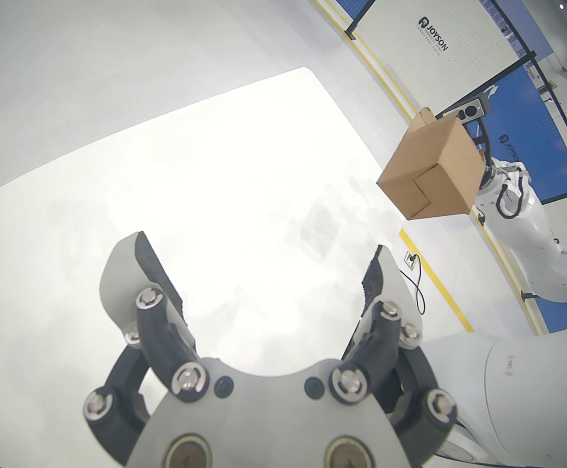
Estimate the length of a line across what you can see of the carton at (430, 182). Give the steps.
Real size ≈ 12.6 cm
Endpoints: (409, 219), (464, 128)
Size in the image = √((464 − 409)² + (219 − 128)²) = 106 px
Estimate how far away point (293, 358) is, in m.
0.387
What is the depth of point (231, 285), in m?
0.364
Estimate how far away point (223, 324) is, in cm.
34.0
